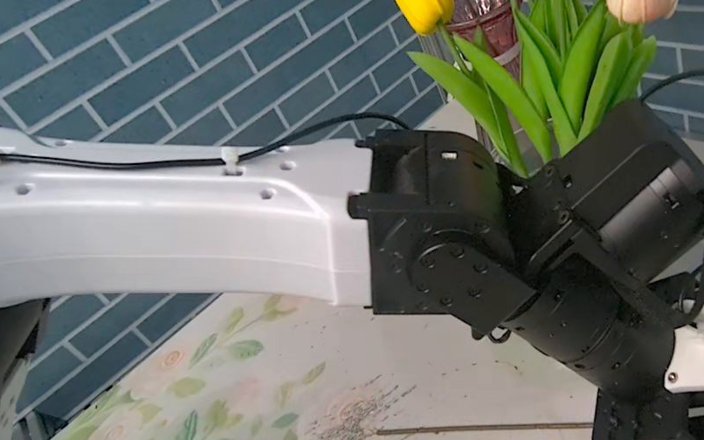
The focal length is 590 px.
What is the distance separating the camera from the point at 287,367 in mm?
663

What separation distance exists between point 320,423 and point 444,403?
0.418 ft

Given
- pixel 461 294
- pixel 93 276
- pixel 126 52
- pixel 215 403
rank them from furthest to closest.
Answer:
pixel 126 52
pixel 215 403
pixel 93 276
pixel 461 294

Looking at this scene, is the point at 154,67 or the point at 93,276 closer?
the point at 93,276

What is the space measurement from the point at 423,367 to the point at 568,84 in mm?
307

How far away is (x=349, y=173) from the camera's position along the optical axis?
0.25 metres

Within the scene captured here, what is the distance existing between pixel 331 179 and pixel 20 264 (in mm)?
127

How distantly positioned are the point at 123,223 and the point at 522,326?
17.2cm

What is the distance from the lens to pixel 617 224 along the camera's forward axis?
23.9cm

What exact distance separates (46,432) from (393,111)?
1.995 ft

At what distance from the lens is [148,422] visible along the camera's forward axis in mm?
704

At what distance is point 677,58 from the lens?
605 mm

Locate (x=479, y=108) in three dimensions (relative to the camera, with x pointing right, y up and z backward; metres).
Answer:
(0.098, 0.076, -0.432)

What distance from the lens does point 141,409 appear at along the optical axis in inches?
28.60

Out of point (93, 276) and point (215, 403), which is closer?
point (93, 276)

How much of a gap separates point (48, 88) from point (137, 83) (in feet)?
0.28

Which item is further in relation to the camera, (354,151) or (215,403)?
(215,403)

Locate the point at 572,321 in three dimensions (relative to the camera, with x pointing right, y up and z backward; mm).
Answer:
(104, -45, -259)

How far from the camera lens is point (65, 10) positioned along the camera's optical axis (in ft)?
2.39

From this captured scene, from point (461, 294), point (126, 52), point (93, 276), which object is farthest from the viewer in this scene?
point (126, 52)

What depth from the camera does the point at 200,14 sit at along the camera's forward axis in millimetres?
790

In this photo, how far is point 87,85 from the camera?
2.478 feet

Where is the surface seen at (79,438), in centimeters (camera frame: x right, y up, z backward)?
(-29.4, -23.4, -74.0)
